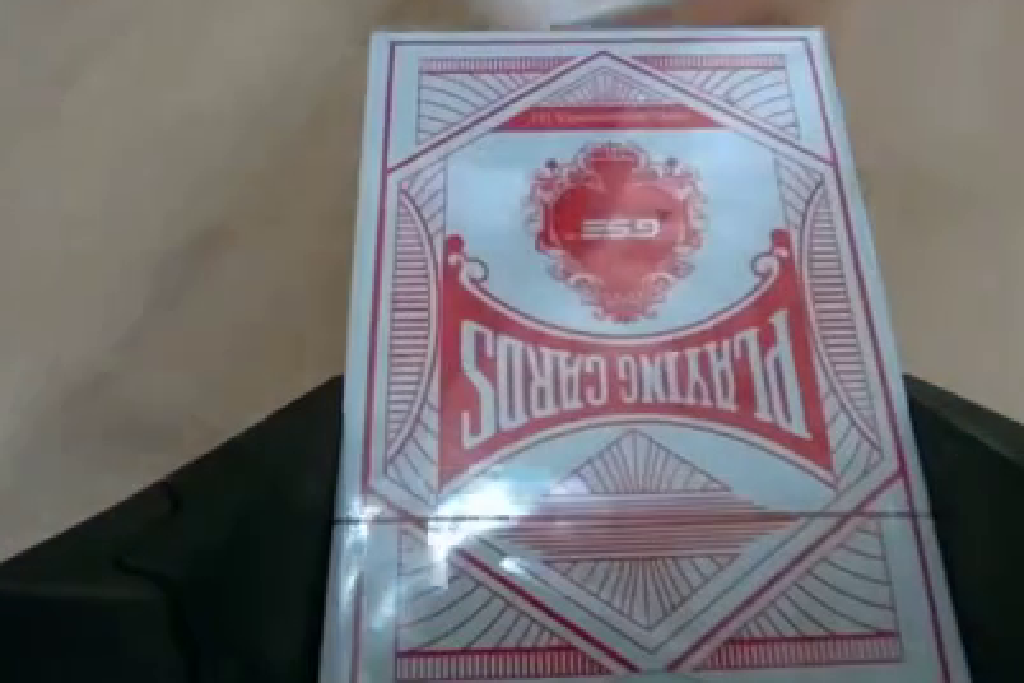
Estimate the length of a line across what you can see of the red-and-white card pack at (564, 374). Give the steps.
Real size: about 6.4 cm
Endpoints: (347, 374), (897, 374)
Apparent size = 897 - 347 = 550 px
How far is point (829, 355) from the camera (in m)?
0.097
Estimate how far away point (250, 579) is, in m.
0.070
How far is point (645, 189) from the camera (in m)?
0.105
